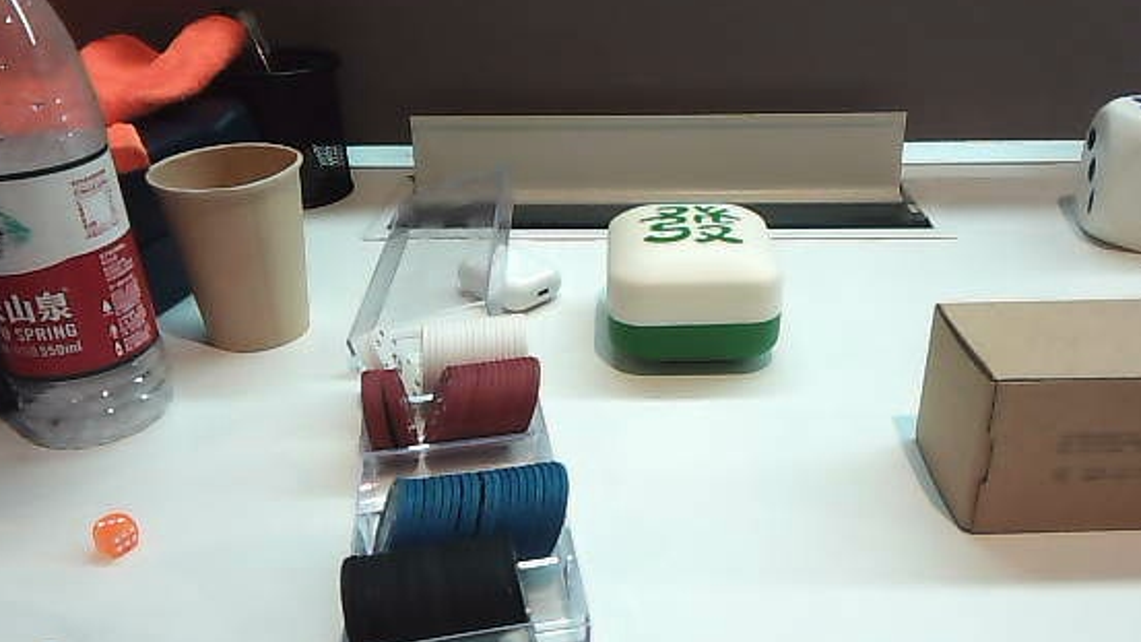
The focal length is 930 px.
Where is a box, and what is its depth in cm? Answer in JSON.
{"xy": [1092, 413], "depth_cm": 33.6}
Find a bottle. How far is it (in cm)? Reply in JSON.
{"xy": [23, 164], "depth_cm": 36.2}
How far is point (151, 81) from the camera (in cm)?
61.0
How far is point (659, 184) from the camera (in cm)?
71.2
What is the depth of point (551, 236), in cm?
63.1
